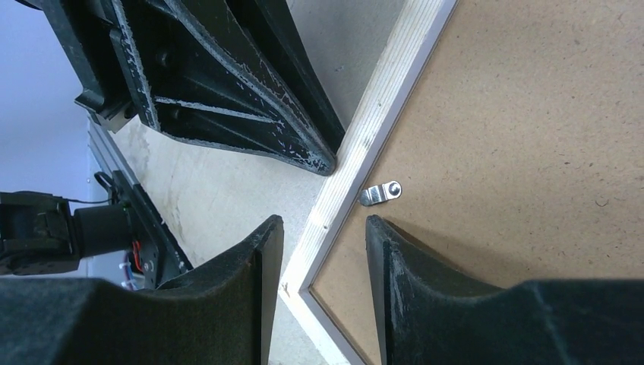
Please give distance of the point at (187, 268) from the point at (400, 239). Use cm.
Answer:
30.5 centimeters
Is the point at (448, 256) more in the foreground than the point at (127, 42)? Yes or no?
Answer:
No
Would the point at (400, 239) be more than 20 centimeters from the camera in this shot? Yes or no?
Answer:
No
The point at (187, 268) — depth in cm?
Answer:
35.1 centimeters
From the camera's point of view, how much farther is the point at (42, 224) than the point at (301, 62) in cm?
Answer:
21.7 centimeters
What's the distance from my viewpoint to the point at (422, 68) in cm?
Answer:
13.1 centimeters
